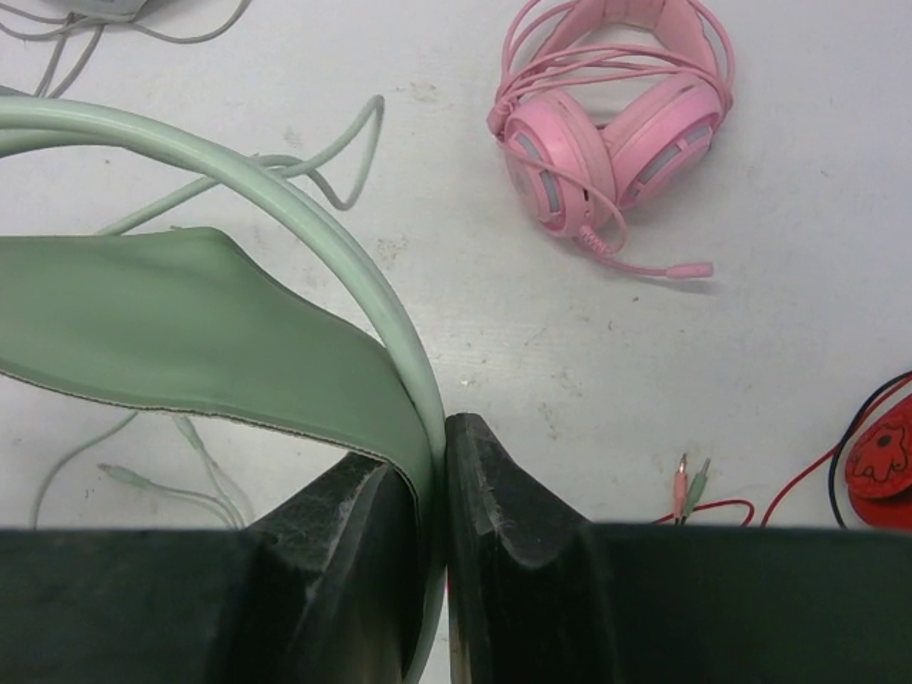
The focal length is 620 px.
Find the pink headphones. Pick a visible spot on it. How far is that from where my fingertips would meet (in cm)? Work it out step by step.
Where the fingertips would meet: at (427, 416), depth ≈ 14.9 cm
Pink headphones: at (584, 170), depth ≈ 40.5 cm
Ahead = object depth − fingertip depth = 40.5 − 14.9 = 25.6 cm
Right of the fingertips ≈ 9.8 cm
Down from the fingertips ≈ -13.0 cm
Distance = √(ahead² + right² + down²) = √(25.6² + 9.8² + (-13.0)²) = 30.3 cm
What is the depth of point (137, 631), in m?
0.030
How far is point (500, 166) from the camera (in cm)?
51.5
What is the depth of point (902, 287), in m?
0.461
